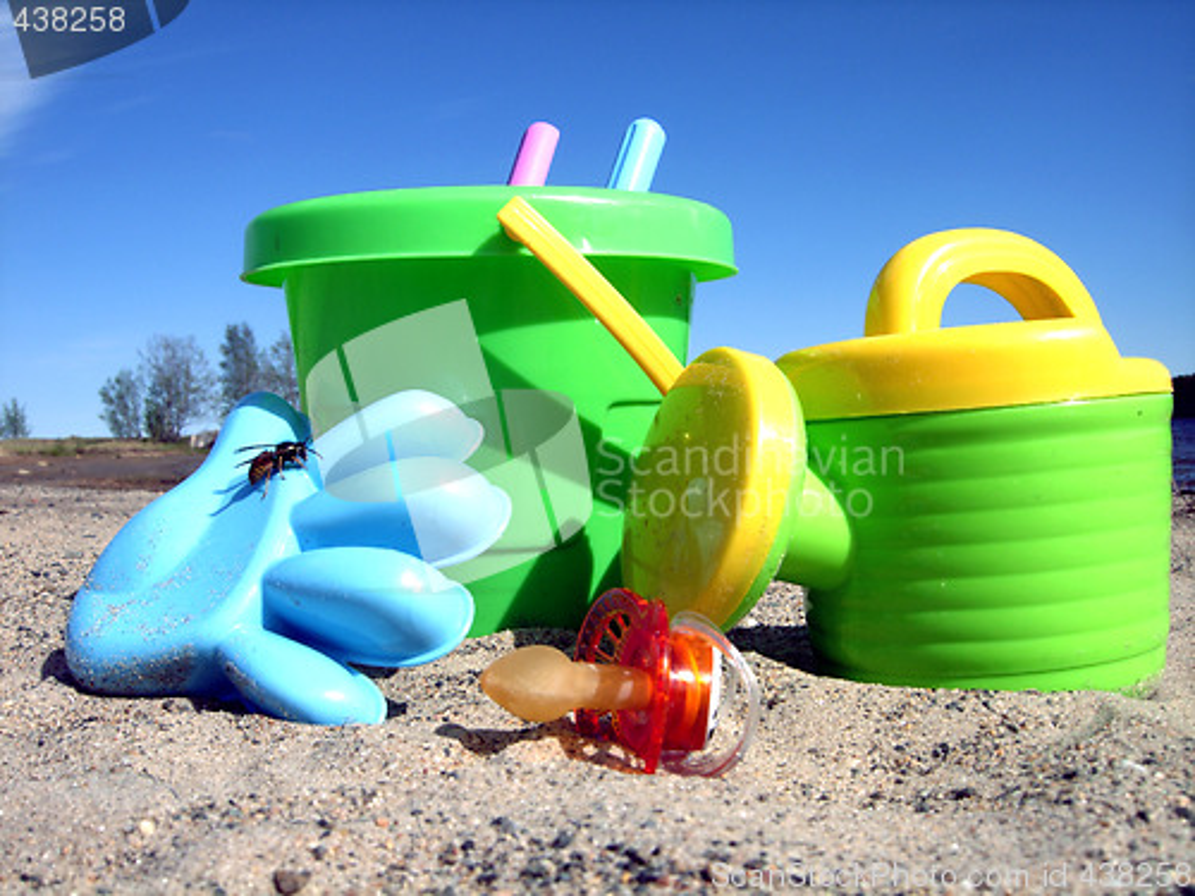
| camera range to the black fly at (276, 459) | 47.2 cm |
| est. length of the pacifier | 6.4 cm |
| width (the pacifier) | 3.6 cm |
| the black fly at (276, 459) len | 1.9 cm |
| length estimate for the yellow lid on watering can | 10.0 cm |
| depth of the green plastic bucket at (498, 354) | 48.2 cm |
